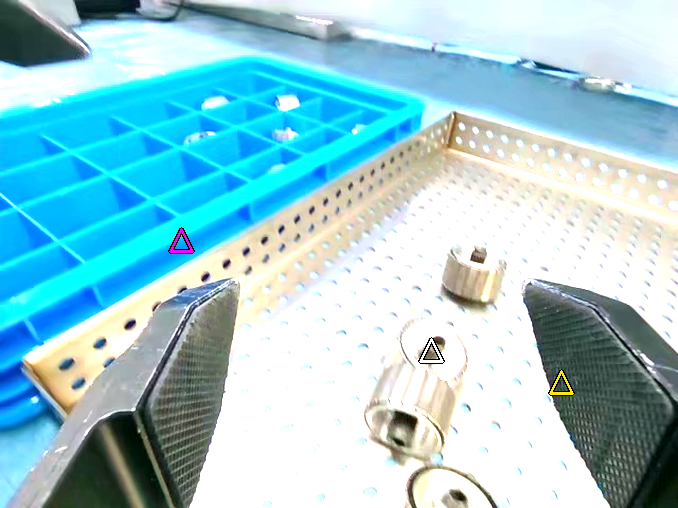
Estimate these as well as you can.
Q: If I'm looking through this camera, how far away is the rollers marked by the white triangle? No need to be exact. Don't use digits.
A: Eight inches.
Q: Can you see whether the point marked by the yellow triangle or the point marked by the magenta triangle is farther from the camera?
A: The point marked by the magenta triangle.
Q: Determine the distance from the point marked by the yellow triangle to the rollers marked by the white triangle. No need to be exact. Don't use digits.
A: Five inches.
